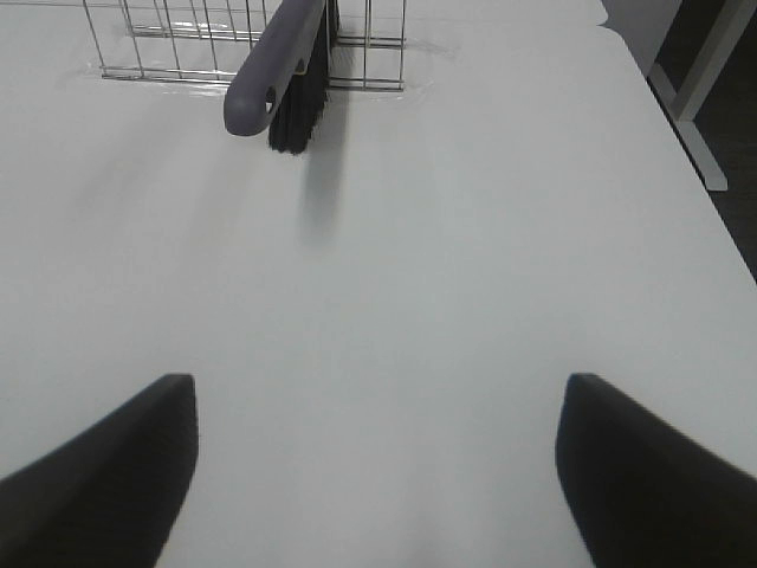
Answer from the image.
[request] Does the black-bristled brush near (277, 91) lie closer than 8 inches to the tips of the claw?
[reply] no
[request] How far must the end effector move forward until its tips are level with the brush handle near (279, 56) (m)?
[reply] 0.311 meters
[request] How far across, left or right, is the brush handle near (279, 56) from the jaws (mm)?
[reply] left: 58 millimeters
